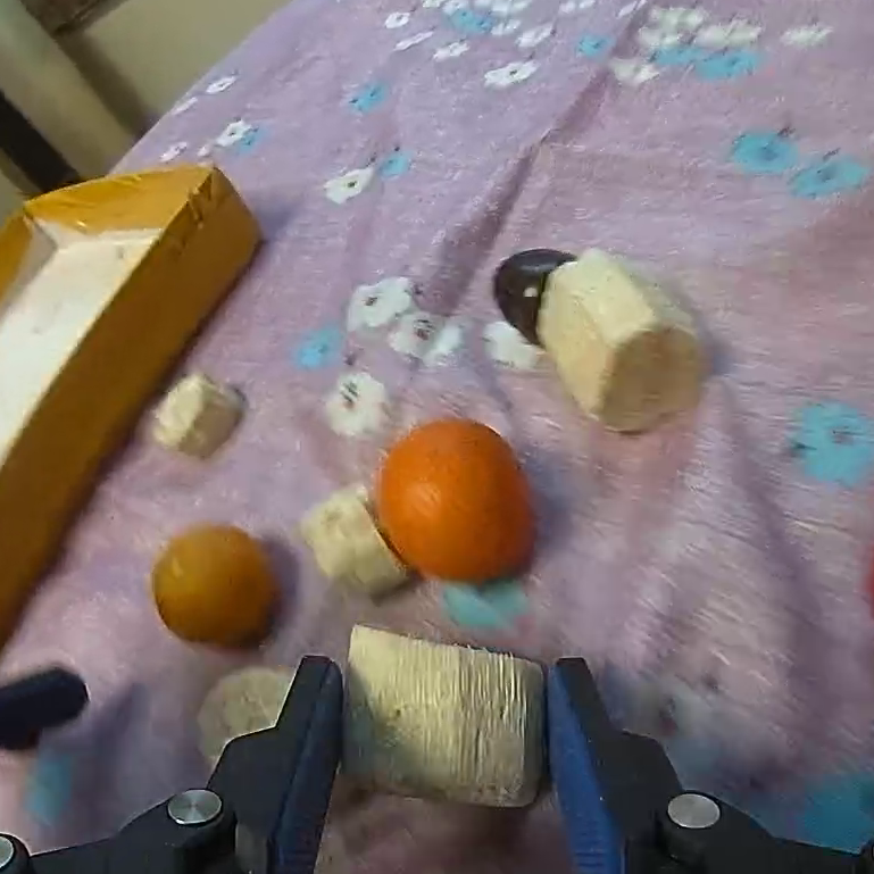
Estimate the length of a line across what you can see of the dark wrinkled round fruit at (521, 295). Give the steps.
Real size: about 2.1 cm
Opposite edges: (510, 324), (541, 249)
Apparent size = sqrt((541 - 510)^2 + (324 - 249)^2) = 81 px
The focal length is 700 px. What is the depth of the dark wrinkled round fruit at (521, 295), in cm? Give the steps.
Depth = focal length * real size / apparent size = 700 * 2.1 / 81 = 18.1 cm
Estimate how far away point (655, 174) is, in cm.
19.5
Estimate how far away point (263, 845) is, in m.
0.074
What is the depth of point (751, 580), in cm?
12.6
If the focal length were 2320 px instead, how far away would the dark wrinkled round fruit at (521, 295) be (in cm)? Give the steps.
Depth = focal length * real size / apparent size = 2320 * 2.1 / 81 = 60.1 cm
